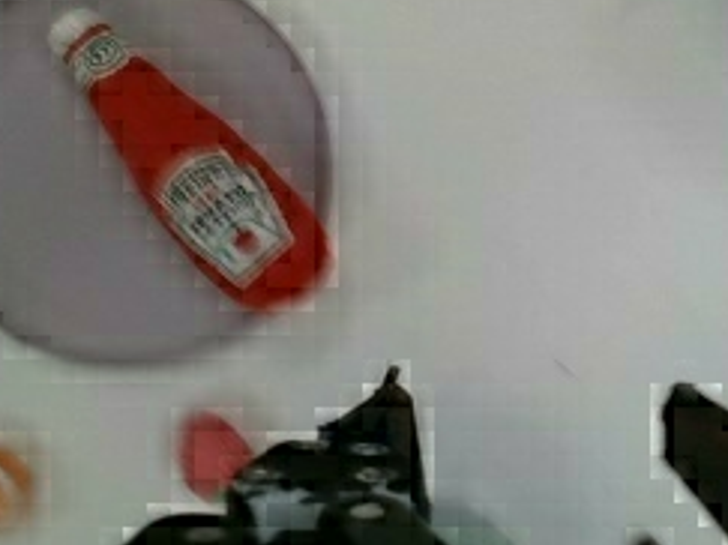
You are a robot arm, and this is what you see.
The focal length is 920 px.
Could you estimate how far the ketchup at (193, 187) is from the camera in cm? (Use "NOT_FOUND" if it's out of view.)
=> about 51.0 cm
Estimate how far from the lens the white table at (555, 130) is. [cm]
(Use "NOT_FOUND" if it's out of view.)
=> about 55.0 cm
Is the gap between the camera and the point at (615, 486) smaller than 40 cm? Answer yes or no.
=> no
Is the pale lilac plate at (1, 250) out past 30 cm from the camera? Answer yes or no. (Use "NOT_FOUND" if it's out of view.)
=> yes
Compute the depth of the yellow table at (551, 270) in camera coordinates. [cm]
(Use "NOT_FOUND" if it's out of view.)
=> NOT_FOUND
